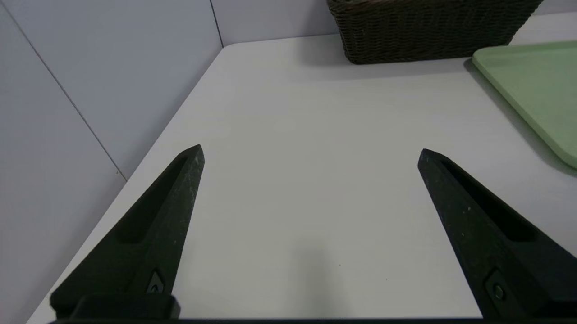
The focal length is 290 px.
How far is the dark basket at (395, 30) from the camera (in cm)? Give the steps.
Real span ≈ 24.7 cm
Opposite edges: (340, 31), (516, 31)
Span in the image = 516 − 340 = 176 px
Distance = focal length × real span / span in the image = 290 × 24.7 / 176 = 40.7 cm
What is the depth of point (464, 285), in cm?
19.0
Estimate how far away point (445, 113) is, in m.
0.336
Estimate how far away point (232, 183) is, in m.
0.294
